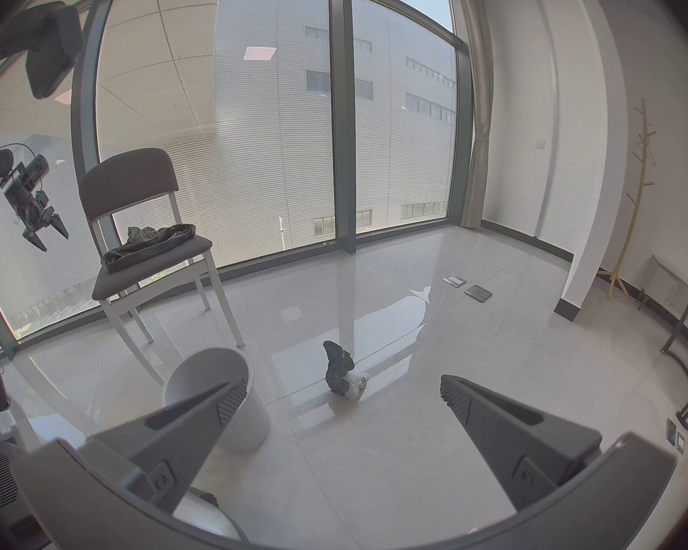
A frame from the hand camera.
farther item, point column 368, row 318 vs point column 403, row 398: point column 368, row 318
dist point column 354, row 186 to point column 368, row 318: 0.88 m
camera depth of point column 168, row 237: 0.53 m
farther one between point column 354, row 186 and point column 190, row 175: point column 354, row 186
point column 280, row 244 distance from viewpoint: 1.39 m
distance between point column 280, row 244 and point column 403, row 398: 1.19 m
